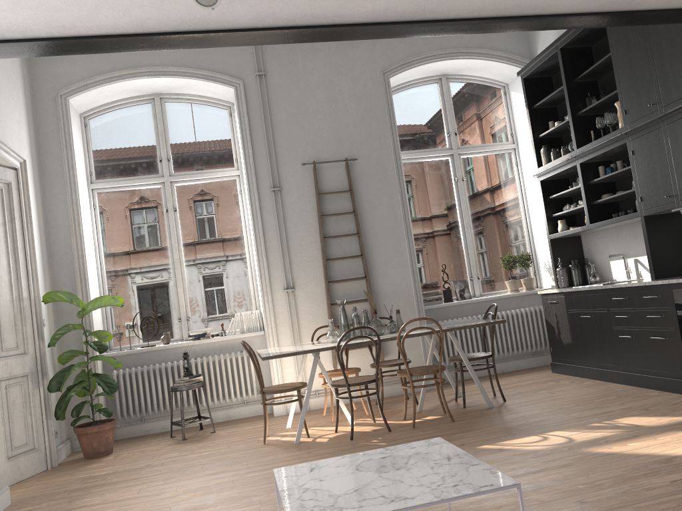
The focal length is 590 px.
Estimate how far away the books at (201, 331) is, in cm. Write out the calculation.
Edges: (189, 332), (211, 330)
Real size ≈ 26.1 cm
Apparent size = √((211 - 189)² + (332 - 330)²) = 22 px
Depth = focal length · real size / apparent size = 590 · 26.1 / 22 = 700.0 cm
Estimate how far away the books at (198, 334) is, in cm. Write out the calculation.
Edges: (188, 335), (210, 334)
Real size ≈ 24.7 cm
Apparent size = √((210 - 188)² + (335 - 334)²) = 22 px
Depth = focal length · real size / apparent size = 590 · 24.7 / 22 = 662.4 cm
